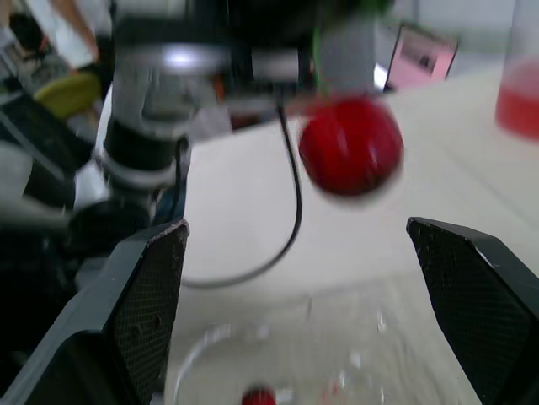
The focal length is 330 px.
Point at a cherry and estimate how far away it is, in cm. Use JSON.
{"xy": [351, 145], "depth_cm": 8.6}
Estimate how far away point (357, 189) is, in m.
0.092
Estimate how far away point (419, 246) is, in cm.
9.7
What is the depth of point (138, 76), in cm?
21.4
